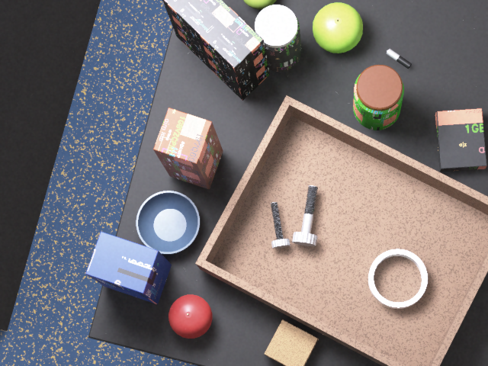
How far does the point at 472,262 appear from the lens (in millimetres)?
2128

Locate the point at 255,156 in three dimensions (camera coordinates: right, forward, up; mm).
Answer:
(18, 2108, 41)

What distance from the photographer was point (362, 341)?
6.941 ft

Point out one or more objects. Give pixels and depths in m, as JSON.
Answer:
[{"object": "box", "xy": [460, 139], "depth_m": 2.141}]

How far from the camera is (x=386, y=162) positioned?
7.056 feet

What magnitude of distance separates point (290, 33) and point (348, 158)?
0.238 m

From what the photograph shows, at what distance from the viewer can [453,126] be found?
214.6 cm

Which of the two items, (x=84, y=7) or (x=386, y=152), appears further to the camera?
(x=84, y=7)

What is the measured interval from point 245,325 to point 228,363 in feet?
0.210

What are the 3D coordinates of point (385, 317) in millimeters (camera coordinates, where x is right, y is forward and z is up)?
(222, 2120, -211)

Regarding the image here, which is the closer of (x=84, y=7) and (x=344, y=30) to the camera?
(x=344, y=30)

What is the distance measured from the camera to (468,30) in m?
2.201

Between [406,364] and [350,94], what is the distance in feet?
1.452

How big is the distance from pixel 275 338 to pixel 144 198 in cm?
31.2

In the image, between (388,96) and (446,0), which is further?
(446,0)

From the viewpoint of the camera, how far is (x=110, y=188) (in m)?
2.911

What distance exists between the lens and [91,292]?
287.1cm

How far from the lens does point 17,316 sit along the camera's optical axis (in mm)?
2872
